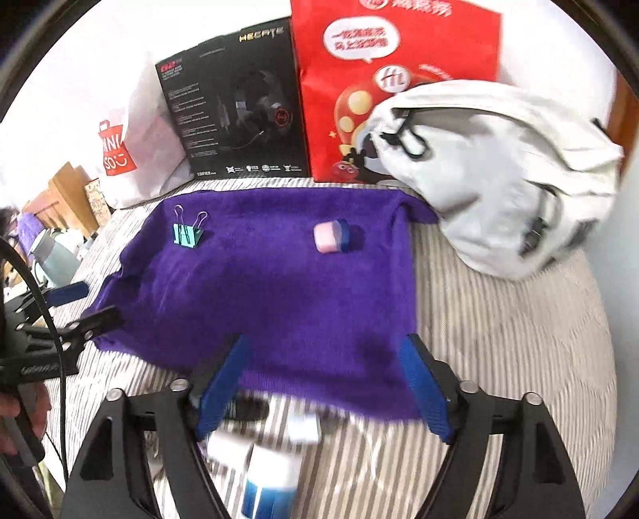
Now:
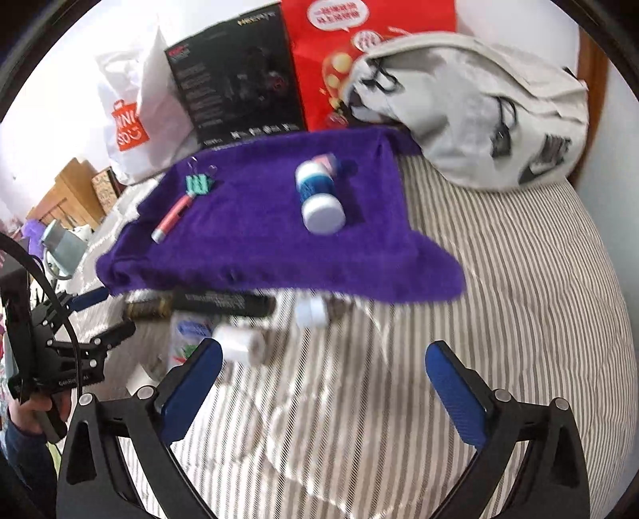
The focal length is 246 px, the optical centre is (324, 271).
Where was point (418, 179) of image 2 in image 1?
[431, 259]
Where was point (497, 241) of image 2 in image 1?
[504, 342]
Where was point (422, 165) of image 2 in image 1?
[437, 239]
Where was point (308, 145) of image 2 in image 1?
[311, 202]
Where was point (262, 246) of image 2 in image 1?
[253, 338]
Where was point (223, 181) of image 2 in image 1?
[213, 232]
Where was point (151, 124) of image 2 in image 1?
[138, 151]
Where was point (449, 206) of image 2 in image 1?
[461, 299]
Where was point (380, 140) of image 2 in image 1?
[395, 210]
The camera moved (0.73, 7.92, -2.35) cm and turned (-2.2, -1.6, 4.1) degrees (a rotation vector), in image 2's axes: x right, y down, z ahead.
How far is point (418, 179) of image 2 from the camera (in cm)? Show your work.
Same point in image 1: (431, 259)
Lens distortion: too large to triangulate
Depth ≈ 26.3 cm
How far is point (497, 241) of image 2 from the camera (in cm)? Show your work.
Same point in image 1: (504, 342)
Lens distortion: too large to triangulate
Depth ≈ 20.1 cm
